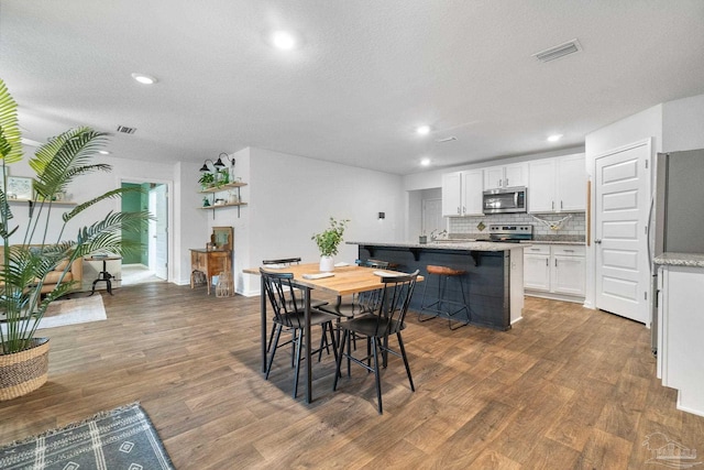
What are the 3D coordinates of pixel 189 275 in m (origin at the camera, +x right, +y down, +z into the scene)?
(-3.41, 0.86, 6.54)

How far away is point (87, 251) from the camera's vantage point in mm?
2492

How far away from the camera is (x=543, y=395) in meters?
2.19

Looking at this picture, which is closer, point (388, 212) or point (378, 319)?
point (378, 319)

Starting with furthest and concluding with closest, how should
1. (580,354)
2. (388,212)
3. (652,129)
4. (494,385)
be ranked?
(388,212), (652,129), (580,354), (494,385)

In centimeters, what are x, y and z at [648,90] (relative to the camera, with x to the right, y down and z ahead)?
(295, -143, 309)

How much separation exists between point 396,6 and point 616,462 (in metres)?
2.78

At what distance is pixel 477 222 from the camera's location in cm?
648

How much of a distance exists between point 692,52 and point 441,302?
3.20 metres

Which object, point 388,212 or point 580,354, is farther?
point 388,212

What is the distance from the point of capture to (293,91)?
3111 mm

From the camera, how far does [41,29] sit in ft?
7.01

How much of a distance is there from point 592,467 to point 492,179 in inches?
203

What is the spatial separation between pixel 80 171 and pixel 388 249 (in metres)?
3.66

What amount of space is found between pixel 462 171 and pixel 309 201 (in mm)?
3211

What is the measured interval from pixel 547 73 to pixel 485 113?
1.00 metres

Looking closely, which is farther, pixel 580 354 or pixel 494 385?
pixel 580 354

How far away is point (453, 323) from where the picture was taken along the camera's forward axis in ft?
12.7

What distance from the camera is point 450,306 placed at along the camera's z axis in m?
4.09

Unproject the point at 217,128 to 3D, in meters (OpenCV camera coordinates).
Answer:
(-1.83, -1.45, 4.23)

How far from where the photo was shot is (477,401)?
6.96 ft

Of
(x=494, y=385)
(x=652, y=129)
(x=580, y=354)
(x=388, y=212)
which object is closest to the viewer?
(x=494, y=385)

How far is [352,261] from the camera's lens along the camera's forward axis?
23.2ft
